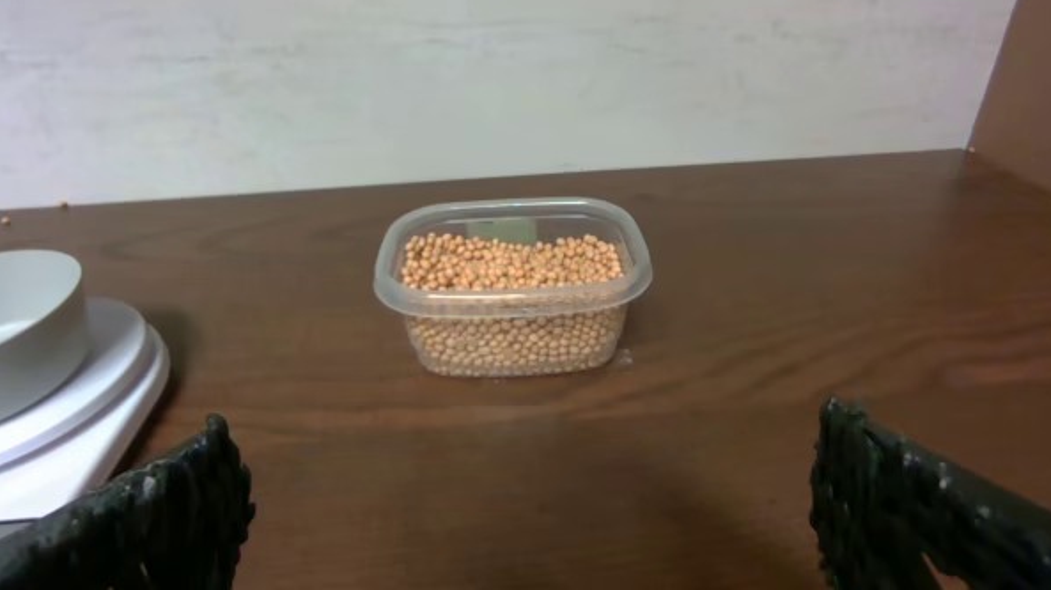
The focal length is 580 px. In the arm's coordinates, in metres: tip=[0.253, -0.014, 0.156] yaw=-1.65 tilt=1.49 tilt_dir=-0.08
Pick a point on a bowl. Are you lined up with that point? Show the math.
Bowl: at (18, 295)
Spot straight below the gripper: below the picture
Error right in the picture ≈ -0.300 m
Error up in the picture ≈ 0.218 m
Picture right, in the arm's axes = (cos(yaw), sin(yaw)) = (cos(-1.65), sin(-1.65)) = (-0.079, -0.997)
Picture up, in the arm's axes = (-sin(yaw), cos(yaw)) = (0.997, -0.079)
Move = error right × picture right + error up × picture up = -0.300 × (-0.079, -0.997) + 0.218 × (0.997, -0.079) = (0.241, 0.282) m
New position = tip + move = (0.253, -0.014) + (0.241, 0.282) = (0.494, 0.268) m
Distance to move = √(0.241² + 0.282²) = 0.371 m
Lined up (within 0.02 m)? 0.371 ≥ 0.02, so no
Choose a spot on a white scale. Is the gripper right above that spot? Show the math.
White scale: at (34, 459)
Spot straight below the gripper: below the picture
Error right in the picture ≈ -0.243 m
Error up in the picture ≈ 0.130 m
Picture right, in the arm's axes = (cos(yaw), sin(yaw)) = (cos(-1.65), sin(-1.65)) = (-0.079, -0.997)
Picture up, in the arm's axes = (-sin(yaw), cos(yaw)) = (0.997, -0.079)
Move = error right × picture right + error up × picture up = -0.243 × (-0.079, -0.997) + 0.130 × (0.997, -0.079) = (0.149, 0.232) m
New position = tip + move = (0.253, -0.014) + (0.149, 0.232) = (0.402, 0.218) m
Distance to move = √(0.149² + 0.232²) = 0.276 m
Lined up (within 0.02 m)? 0.276 ≥ 0.02, so no
